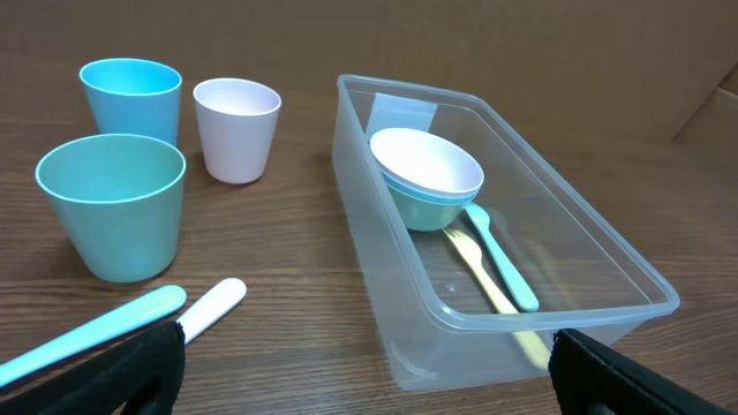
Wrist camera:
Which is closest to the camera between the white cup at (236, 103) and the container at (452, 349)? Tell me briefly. The closer one is the container.
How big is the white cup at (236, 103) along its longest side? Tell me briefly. I'd say 4.0 in.
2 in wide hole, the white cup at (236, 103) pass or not no
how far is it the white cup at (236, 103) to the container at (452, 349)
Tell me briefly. Best guess: 12.0 in.
